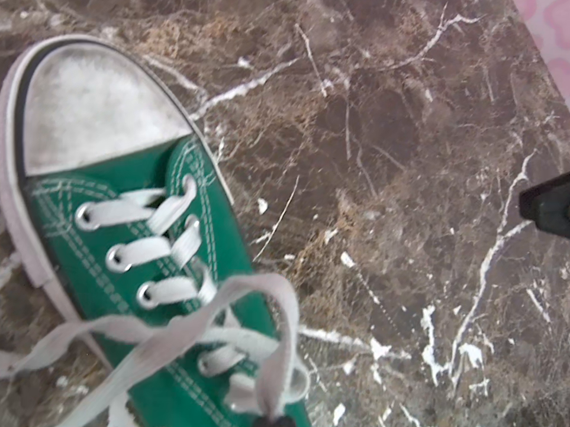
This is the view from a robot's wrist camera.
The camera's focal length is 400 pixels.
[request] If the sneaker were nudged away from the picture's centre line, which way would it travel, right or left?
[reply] left
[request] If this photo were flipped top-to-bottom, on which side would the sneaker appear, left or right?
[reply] left
